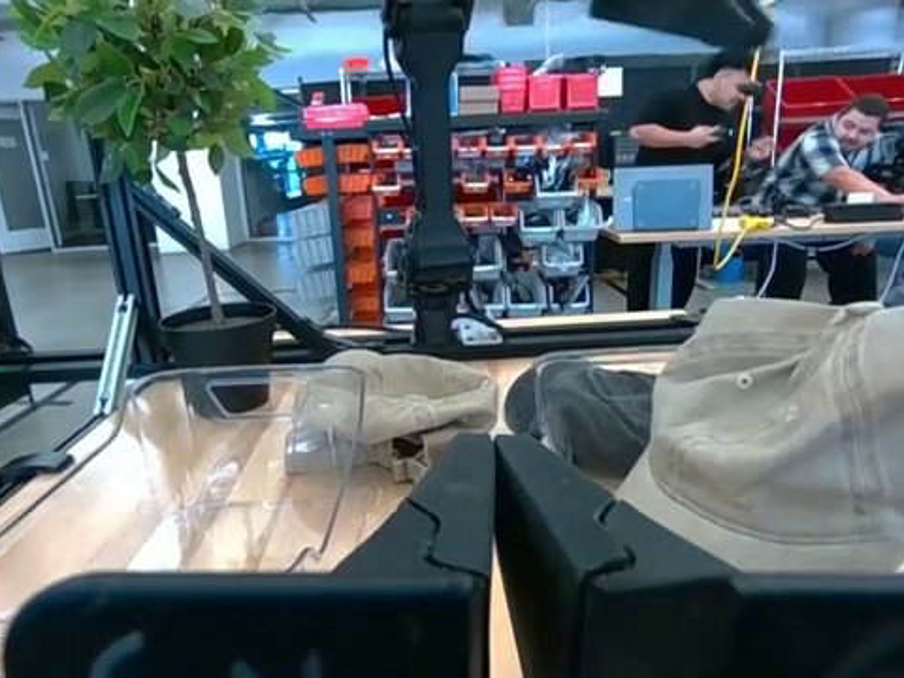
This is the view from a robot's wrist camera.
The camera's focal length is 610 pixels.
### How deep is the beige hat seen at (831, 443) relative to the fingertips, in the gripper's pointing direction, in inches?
5.6 in

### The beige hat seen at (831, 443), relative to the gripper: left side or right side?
right

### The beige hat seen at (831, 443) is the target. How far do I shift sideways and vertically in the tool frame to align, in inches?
right 6.5 in; down 3.2 in

